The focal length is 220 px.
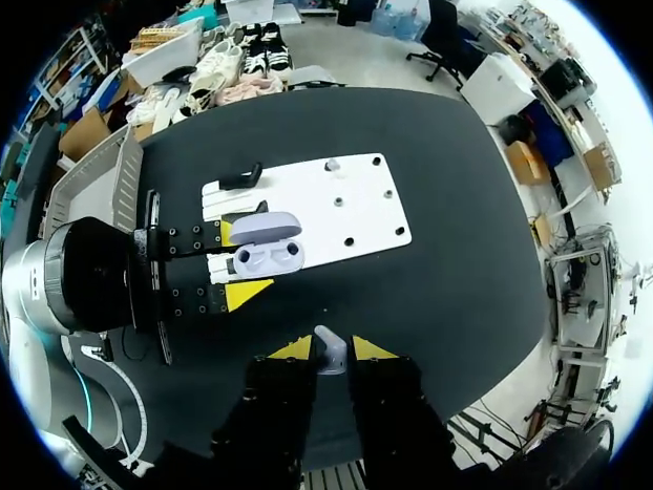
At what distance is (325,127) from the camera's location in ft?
1.166

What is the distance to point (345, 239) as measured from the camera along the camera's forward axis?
11.77 inches

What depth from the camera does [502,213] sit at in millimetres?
369

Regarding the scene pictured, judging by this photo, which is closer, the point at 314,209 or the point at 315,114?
the point at 314,209

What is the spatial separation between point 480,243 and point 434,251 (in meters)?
0.117

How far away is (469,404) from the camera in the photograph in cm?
28.2

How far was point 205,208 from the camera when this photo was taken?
0.297 meters

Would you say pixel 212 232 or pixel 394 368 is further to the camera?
pixel 212 232

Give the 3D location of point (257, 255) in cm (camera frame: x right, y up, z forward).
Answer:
(-4.6, -0.7, 14.3)

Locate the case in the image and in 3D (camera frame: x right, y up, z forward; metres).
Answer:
(267,246), at (-0.040, -0.001, 0.145)

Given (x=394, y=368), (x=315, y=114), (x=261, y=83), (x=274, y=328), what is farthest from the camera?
(x=261, y=83)

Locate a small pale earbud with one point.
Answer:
[331,344]

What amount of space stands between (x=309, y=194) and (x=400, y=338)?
253mm

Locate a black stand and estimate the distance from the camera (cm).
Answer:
[241,179], 28.7 cm

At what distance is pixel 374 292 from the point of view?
0.306m

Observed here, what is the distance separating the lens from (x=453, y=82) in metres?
1.598

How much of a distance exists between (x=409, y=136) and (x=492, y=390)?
5.965 ft

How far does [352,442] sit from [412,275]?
0.297 meters

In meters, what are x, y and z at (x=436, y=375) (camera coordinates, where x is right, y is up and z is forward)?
(0.183, -0.217, 0.290)

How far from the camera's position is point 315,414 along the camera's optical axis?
260 millimetres
